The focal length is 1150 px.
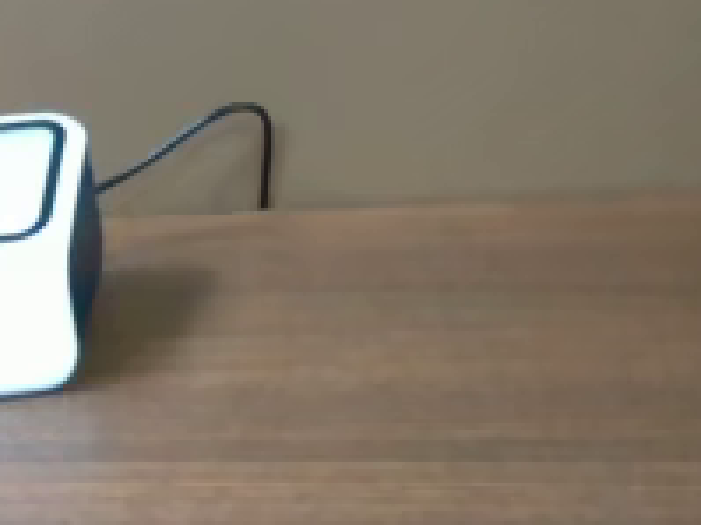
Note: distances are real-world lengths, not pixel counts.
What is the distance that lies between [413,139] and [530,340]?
0.165 metres

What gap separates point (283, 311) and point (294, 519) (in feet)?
0.495

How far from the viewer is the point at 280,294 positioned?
0.557 meters

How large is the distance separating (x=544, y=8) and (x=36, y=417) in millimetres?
314

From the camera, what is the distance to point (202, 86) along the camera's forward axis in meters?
0.618

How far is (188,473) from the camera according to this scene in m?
0.436

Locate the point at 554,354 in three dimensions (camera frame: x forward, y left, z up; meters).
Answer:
(0.482, -0.087, -0.038)

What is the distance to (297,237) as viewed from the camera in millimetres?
607

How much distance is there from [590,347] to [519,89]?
170 mm

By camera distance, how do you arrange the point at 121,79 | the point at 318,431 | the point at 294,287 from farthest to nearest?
1. the point at 121,79
2. the point at 294,287
3. the point at 318,431

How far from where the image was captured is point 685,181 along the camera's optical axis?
610 mm

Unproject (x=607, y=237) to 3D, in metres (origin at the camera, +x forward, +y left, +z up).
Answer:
(0.571, -0.130, 0.013)

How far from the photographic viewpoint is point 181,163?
2.101 ft

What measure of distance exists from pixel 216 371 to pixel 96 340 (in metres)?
0.069

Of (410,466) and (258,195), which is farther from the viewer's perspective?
(258,195)

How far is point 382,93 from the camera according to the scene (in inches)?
23.88

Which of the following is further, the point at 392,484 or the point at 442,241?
the point at 442,241

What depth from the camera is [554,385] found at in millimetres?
461

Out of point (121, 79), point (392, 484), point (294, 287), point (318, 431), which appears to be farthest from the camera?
point (121, 79)

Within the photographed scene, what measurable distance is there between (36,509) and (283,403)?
10.4cm

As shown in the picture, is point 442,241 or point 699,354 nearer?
point 699,354

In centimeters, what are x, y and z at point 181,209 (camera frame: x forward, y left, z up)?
(65.3, 9.5, 3.0)

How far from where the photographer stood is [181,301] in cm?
56.0
